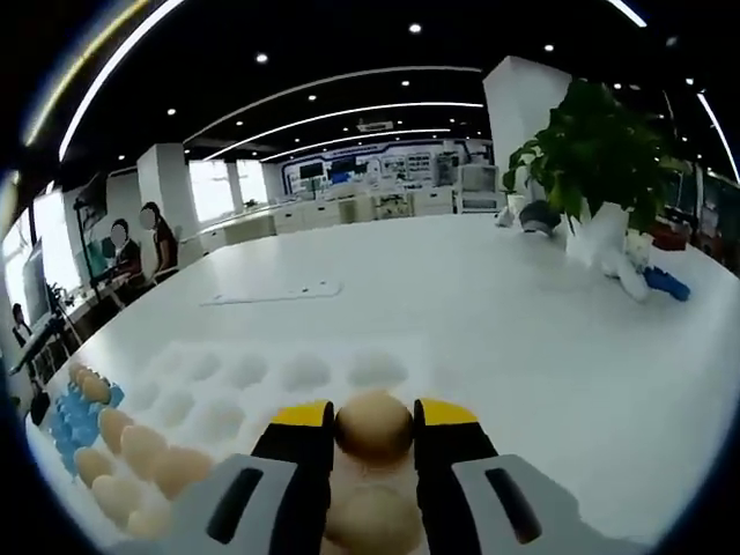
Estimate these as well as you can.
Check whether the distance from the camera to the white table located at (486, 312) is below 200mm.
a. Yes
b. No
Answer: b
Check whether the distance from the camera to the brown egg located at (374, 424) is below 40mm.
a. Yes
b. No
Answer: b
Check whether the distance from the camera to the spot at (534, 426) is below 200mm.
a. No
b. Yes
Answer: b
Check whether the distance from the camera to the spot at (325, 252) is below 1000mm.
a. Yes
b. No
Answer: a
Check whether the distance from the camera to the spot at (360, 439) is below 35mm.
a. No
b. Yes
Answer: a
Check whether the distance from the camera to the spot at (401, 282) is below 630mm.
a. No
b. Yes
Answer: b
